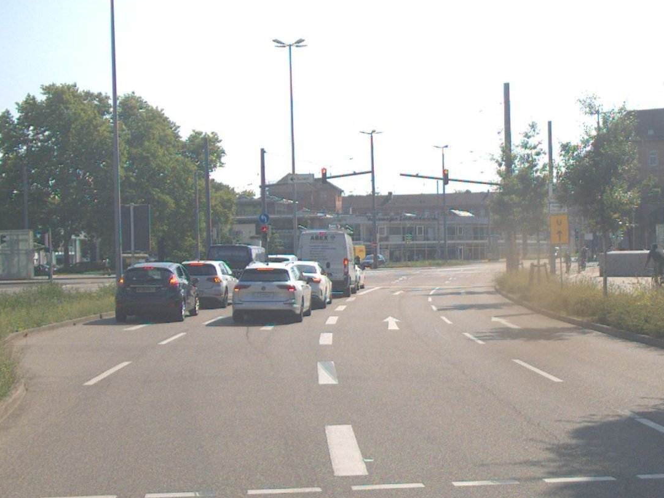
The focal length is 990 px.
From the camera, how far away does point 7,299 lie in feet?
76.2

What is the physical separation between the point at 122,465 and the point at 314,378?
559 centimetres

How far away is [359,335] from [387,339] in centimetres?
82

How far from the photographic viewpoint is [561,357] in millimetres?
15414

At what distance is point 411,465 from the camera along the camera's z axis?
24.3 feet

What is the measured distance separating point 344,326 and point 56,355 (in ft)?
27.5

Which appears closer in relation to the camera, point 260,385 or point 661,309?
point 260,385

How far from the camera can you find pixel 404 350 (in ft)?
55.8

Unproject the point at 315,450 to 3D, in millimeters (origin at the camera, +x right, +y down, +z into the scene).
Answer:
(-137, 1568, 8143)

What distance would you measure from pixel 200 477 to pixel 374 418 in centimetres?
278

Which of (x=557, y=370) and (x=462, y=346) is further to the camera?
(x=462, y=346)

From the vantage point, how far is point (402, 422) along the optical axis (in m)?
9.53

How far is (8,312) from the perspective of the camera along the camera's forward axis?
69.6 feet

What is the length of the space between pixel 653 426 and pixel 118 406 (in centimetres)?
553

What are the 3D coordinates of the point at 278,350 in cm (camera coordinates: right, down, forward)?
(-91, 167, 1717)

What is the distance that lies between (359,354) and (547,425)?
24.6 ft

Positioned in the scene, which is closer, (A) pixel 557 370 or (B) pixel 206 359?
(A) pixel 557 370

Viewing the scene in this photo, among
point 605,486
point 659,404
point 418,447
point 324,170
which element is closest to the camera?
point 605,486

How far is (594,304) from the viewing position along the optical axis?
23408mm

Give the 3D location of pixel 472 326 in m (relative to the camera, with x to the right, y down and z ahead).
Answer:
(3.30, 1.73, 23.18)

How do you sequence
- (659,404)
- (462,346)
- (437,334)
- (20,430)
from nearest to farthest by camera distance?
(20,430), (659,404), (462,346), (437,334)

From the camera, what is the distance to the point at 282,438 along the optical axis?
871cm

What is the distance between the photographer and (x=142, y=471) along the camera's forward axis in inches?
289
